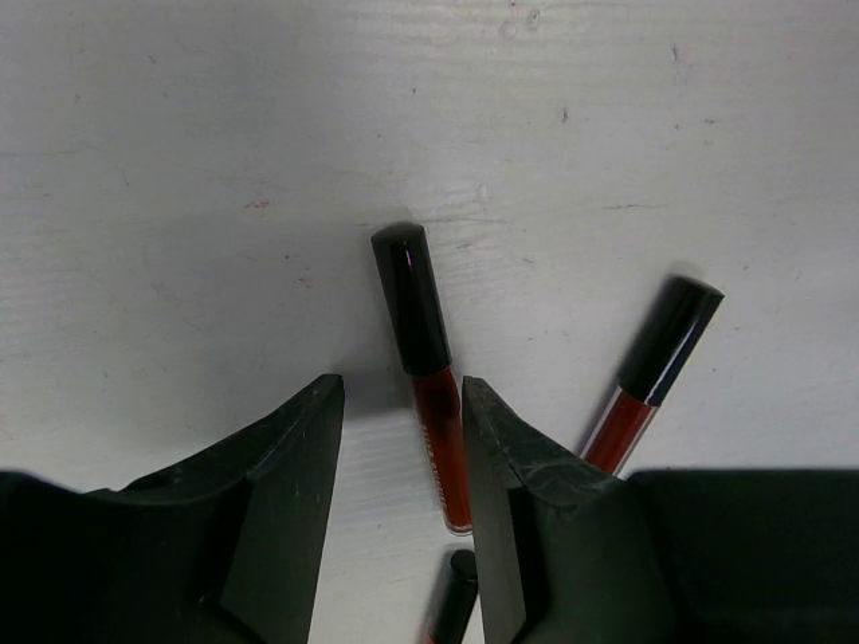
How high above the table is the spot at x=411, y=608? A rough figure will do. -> ~0.00 metres
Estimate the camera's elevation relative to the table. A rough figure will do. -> ~0.13 metres
